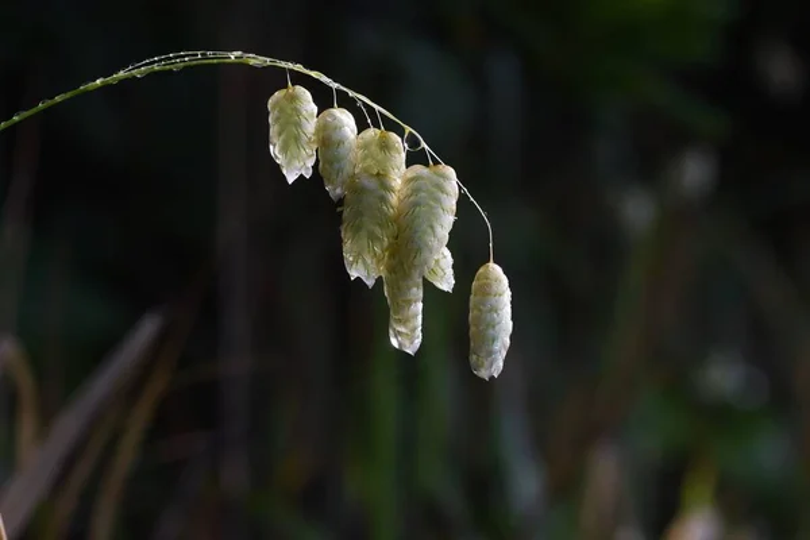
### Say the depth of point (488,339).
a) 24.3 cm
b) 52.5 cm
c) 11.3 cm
a

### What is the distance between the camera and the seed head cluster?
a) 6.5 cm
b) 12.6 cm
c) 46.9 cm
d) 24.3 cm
d

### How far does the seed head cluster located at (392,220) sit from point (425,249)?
0.7 cm

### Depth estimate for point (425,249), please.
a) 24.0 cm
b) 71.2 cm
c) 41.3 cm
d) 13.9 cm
a

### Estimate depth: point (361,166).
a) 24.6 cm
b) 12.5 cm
a

